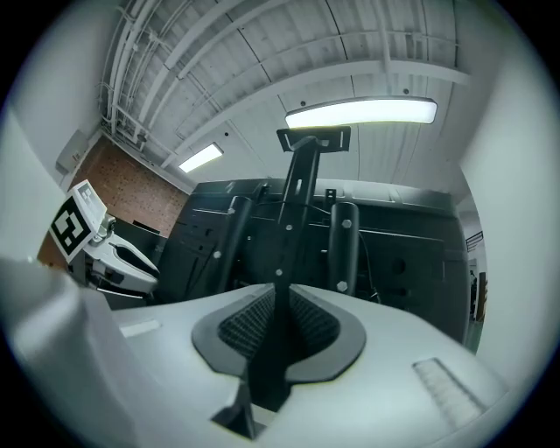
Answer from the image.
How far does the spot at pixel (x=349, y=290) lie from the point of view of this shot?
Roughly 157 mm.
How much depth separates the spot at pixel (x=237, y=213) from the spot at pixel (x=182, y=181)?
Roughly 2544 mm.
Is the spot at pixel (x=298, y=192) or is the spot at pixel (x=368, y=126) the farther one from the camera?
The spot at pixel (x=368, y=126).
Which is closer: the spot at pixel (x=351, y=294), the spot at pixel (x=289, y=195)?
The spot at pixel (x=351, y=294).
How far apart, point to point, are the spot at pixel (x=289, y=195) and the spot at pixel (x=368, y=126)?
Roughly 1527 mm.
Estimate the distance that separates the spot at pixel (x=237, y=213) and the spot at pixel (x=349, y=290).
Roughly 238 mm.
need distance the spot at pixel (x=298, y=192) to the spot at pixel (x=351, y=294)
Roughly 219 mm.
